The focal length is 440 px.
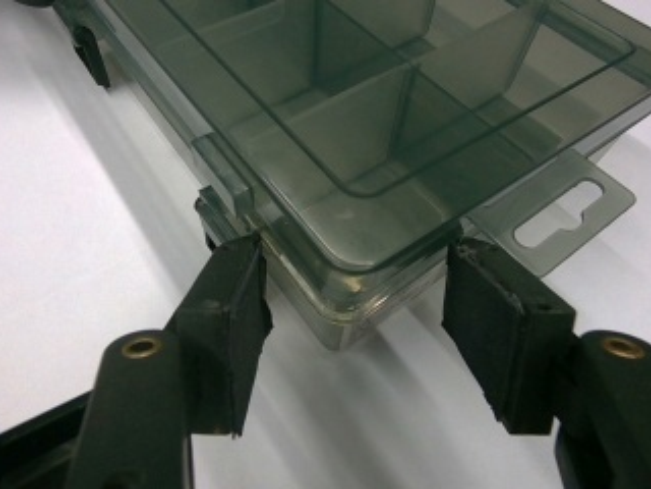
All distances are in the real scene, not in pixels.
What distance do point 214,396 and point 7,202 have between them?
5.05 inches

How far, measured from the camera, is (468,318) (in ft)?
0.277

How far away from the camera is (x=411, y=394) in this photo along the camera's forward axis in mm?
121

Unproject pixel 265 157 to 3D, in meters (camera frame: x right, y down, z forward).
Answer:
(-0.011, -0.016, 0.083)

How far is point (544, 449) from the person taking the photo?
4.53 inches

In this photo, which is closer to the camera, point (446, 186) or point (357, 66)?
point (446, 186)

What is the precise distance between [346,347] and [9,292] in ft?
0.339

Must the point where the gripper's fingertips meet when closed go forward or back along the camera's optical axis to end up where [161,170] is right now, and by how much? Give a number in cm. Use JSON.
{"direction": "forward", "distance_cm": 4.6}

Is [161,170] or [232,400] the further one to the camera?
[161,170]

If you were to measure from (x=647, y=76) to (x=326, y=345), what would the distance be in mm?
107

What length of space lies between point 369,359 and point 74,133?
13.8 cm

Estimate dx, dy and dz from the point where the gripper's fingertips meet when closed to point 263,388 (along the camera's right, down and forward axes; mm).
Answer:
(-24, 33, 8)

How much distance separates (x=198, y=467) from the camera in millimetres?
109

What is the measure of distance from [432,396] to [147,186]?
0.116m

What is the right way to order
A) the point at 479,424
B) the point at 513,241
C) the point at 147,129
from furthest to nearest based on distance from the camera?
1. the point at 147,129
2. the point at 479,424
3. the point at 513,241

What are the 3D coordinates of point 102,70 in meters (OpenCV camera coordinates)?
(-0.088, -0.068, 0.171)

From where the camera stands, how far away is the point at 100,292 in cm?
13.3

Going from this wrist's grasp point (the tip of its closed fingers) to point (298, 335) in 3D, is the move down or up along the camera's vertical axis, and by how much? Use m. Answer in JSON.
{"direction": "down", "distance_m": 0.020}

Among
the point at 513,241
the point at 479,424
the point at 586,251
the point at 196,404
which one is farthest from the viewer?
the point at 586,251

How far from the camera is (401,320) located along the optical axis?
132 mm

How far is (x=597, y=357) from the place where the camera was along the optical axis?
0.203 feet

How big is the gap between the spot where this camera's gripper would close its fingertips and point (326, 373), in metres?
0.032

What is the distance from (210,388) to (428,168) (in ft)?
0.181

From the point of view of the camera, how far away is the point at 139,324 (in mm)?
128

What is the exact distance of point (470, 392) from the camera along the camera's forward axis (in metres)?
0.122

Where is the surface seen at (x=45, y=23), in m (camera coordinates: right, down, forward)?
(-0.130, -0.103, 0.202)

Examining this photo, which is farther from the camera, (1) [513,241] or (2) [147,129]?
(2) [147,129]
